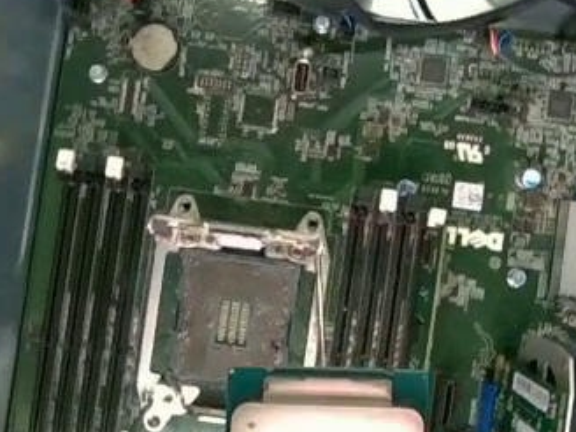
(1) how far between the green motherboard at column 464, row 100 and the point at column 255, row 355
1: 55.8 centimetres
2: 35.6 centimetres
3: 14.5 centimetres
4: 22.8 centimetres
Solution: 3
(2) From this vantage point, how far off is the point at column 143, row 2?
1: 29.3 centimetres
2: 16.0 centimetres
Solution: 1
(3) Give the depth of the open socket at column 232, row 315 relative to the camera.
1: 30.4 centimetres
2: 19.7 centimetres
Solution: 1
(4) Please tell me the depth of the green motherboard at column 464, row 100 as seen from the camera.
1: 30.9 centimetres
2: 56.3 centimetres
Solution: 1
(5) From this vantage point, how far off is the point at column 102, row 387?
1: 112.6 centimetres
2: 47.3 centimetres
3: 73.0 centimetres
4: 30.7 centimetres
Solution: 4
